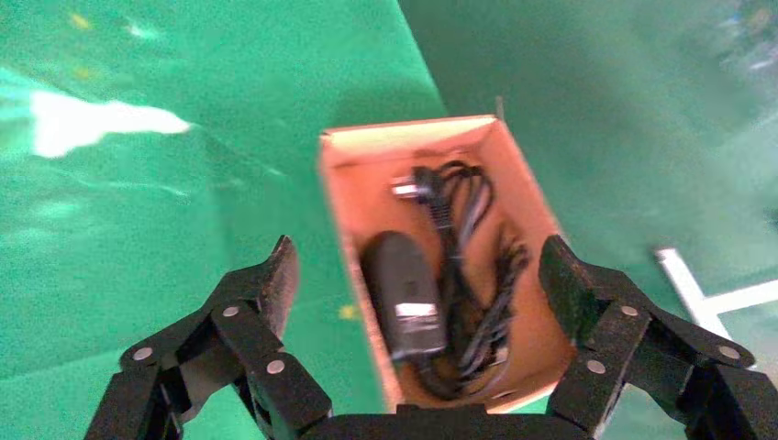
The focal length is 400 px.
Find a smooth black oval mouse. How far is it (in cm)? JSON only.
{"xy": [405, 293], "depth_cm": 31.9}
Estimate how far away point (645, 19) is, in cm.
210.6
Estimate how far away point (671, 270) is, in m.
1.333
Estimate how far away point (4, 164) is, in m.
0.292
